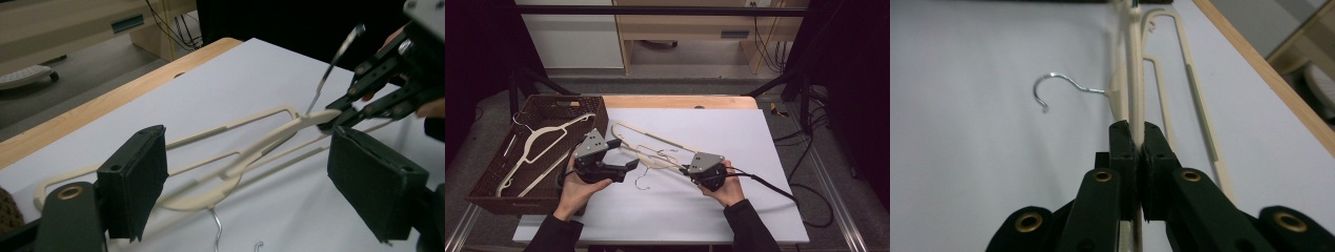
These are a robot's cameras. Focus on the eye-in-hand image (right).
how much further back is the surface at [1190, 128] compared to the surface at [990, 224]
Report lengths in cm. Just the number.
10.3
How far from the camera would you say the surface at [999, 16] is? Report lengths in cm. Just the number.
28.2
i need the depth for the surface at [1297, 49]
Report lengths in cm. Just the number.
117.9
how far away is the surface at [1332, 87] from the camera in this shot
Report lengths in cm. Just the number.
140.4
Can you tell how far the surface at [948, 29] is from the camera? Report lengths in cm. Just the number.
25.0
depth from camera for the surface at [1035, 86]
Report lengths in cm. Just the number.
23.7
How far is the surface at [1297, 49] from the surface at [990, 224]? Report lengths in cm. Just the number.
153.7
